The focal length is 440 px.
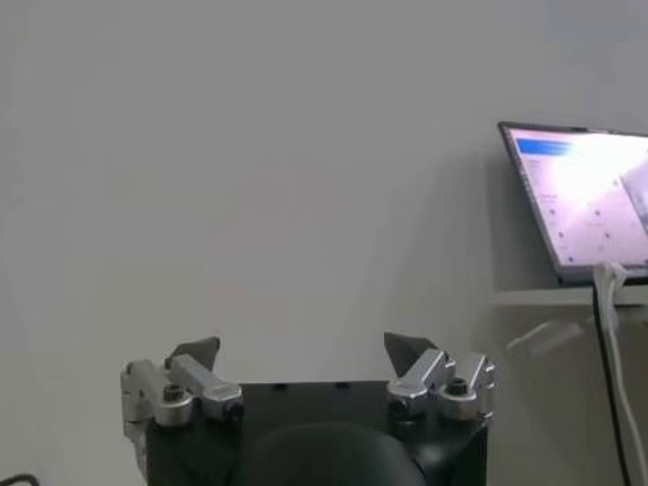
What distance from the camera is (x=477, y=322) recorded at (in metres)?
0.625

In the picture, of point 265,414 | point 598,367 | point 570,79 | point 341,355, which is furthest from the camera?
point 570,79

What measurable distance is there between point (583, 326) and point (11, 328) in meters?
0.651

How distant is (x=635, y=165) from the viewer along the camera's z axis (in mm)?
683

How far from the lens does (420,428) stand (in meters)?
0.143

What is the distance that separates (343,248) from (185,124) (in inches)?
10.31

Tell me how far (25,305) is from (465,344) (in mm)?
560

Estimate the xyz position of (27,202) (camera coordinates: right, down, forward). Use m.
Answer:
(-0.348, -0.047, 0.483)

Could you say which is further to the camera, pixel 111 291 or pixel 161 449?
pixel 111 291

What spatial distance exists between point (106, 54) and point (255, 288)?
1.149 ft

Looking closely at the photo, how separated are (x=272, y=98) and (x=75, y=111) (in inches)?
9.76

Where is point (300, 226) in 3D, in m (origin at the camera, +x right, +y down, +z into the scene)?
(-0.032, -0.022, 0.576)

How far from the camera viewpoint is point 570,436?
63.2 centimetres

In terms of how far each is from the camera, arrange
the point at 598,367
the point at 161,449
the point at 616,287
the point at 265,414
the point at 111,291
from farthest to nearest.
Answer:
the point at 598,367
the point at 111,291
the point at 616,287
the point at 265,414
the point at 161,449

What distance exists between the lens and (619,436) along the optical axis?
0.402m

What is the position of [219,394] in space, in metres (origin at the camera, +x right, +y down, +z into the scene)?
(-0.036, 0.052, 0.146)

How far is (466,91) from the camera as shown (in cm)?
67.6

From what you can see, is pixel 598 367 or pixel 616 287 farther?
pixel 598 367

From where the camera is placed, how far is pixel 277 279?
55.8 centimetres

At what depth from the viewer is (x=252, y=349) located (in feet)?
1.756

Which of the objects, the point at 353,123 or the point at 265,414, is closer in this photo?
the point at 265,414

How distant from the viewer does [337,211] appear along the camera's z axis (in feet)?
1.945

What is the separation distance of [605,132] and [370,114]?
0.371 metres
